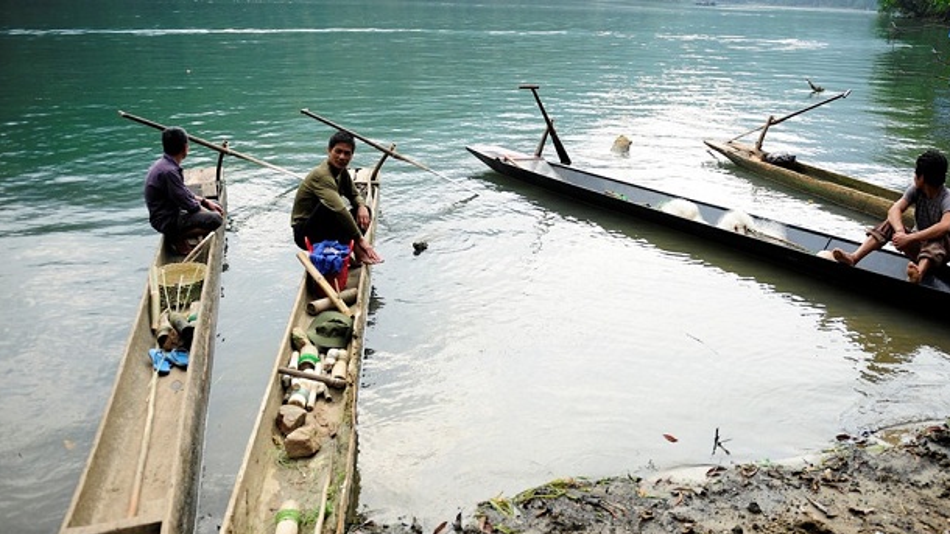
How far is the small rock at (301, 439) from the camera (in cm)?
491.0
